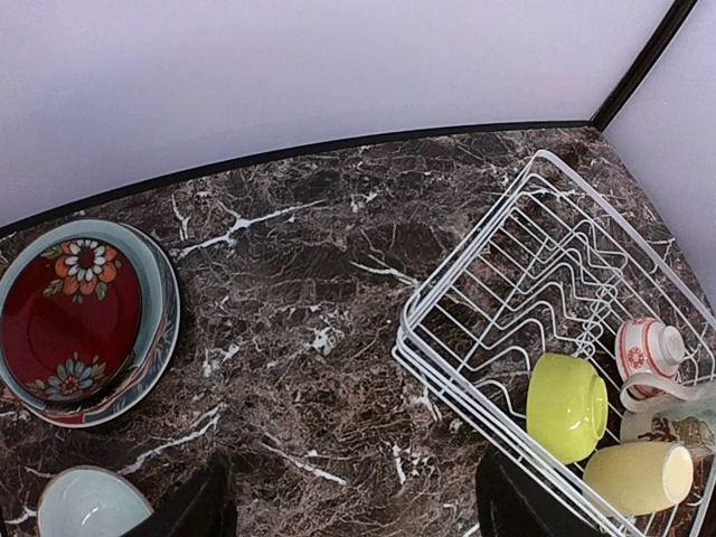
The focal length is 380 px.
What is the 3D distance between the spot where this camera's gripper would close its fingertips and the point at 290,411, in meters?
0.27

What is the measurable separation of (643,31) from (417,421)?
80.6 centimetres

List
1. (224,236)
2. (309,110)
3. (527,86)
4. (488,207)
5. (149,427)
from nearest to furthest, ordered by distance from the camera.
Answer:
(149,427)
(224,236)
(309,110)
(488,207)
(527,86)

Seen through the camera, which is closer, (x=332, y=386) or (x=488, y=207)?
(x=332, y=386)

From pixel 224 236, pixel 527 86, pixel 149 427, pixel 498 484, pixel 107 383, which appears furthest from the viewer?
pixel 527 86

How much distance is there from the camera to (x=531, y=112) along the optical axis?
2.069ft

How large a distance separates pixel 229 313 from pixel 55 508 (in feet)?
0.84

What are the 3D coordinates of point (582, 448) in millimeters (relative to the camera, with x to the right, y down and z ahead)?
(198, 151, 261)

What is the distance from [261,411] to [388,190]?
0.30m

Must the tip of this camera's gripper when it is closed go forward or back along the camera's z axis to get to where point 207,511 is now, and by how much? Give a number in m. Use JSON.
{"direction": "back", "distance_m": 0.019}

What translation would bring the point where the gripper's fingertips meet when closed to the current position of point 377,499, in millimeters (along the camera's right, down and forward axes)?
(24, 157, 218)

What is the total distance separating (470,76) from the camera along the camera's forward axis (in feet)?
1.65

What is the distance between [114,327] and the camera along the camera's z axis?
0.948 ft

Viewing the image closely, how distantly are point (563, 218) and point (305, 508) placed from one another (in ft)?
1.69

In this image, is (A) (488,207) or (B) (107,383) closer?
(B) (107,383)

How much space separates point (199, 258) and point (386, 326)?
21.3 centimetres

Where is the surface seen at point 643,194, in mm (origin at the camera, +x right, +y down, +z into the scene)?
(594, -153, 605)

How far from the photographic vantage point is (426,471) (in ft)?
1.08

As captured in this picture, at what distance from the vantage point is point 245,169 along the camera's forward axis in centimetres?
46.2

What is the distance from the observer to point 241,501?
0.957ft

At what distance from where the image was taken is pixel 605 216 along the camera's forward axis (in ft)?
1.78

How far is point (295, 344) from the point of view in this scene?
0.37 m

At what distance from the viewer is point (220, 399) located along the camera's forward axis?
0.33 metres

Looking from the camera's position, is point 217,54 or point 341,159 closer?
point 217,54

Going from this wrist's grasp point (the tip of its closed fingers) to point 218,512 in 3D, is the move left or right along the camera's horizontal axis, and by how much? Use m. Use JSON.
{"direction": "left", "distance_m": 0.035}

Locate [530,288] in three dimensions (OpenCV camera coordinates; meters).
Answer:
(0.229, 0.022, 0.446)

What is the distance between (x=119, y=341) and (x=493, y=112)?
0.64 metres
